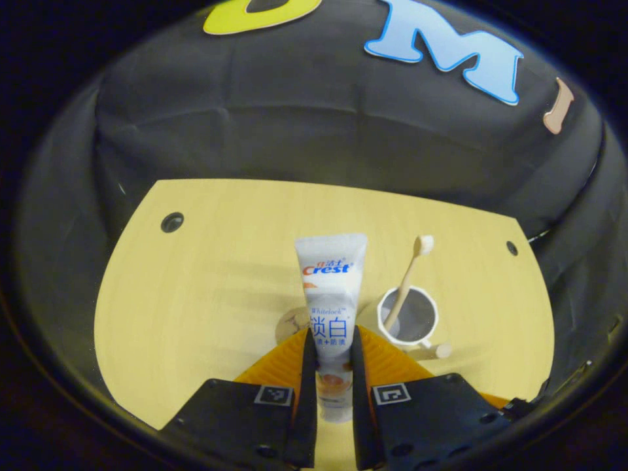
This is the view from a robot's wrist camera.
- So how far away from us is the surface at column 367, row 305 in this picture?
- approximately 12.2 inches
- What's the z-distance of the surface at column 482, row 309 from the camera?
- approximately 12.5 inches
- What's the depth of the surface at column 226, row 188 in this frame?
- approximately 17.4 inches
- I'd like the distance from the camera to the surface at column 262, row 382.
- approximately 2.9 inches
- quick q: the surface at column 464, row 249 farther from cam than the surface at column 479, row 203? Answer yes or no.
- no
- Work out how far the surface at column 152, row 228 is from the camera's viewpoint.
- approximately 13.9 inches
